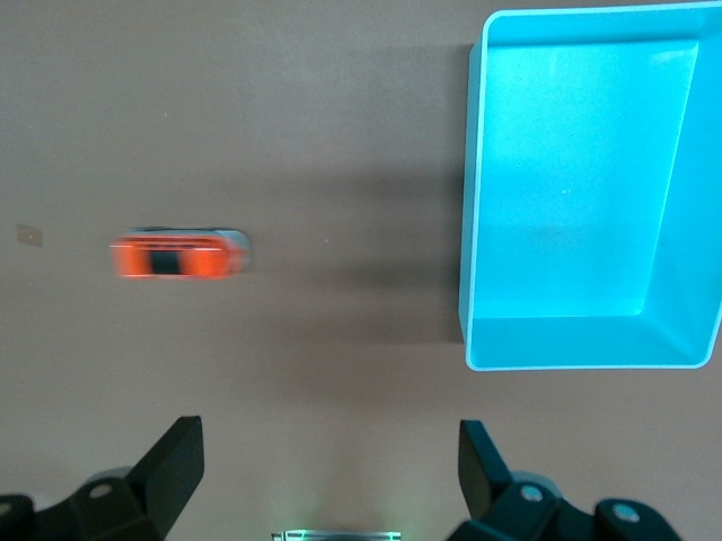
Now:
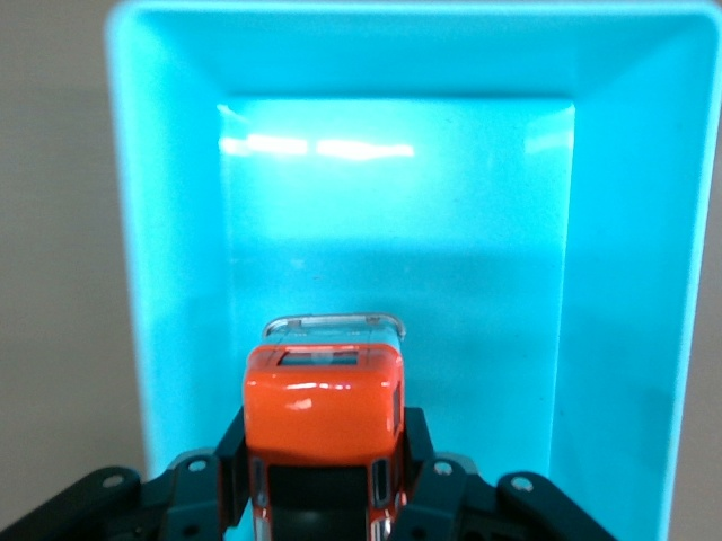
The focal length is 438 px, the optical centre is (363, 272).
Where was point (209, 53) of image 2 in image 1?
[498, 31]
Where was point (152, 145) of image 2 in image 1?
[483, 89]
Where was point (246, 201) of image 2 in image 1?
[484, 116]
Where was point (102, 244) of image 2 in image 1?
[394, 148]
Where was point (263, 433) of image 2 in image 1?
moved
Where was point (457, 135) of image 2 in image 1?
[619, 65]
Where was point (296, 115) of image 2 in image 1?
[518, 59]
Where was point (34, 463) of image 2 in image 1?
[348, 284]
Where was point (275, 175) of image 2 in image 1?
[503, 99]
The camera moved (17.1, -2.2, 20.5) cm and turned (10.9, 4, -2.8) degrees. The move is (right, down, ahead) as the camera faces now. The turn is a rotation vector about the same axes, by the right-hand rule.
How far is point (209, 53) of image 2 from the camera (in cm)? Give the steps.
In image 1: (498, 31)
Lens distortion: small
Corrected for the turn = (498, 31) rotated by (-10.9, -4, 2.8) degrees = (465, 139)
Shift in x = 465 - 209 = 256 px
Pixels from centre = 465 - 363 = 102 px
Depth = (focal length × move right - pixels from centre × move ahead) / shift = (438 × 17.1 - 102 × 20.5) / 256 = (7489.8 - 2091) / 256 = 5398.8 / 256 = 21.1 cm
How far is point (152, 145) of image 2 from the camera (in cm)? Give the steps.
In image 1: (483, 89)
Lens distortion: small
Corrected for the turn = (483, 89) rotated by (-10.9, -4, 2.8) degrees = (451, 188)
Shift in x = 451 - 152 = 299 px
Pixels from centre = 451 - 363 = 88 px
Depth = (focal length × move right - pixels from centre × move ahead) / shift = (438 × 17.1 - 88 × 20.5) / 299 = (7489.8 - 1804) / 299 = 5685.8 / 299 = 19.0 cm
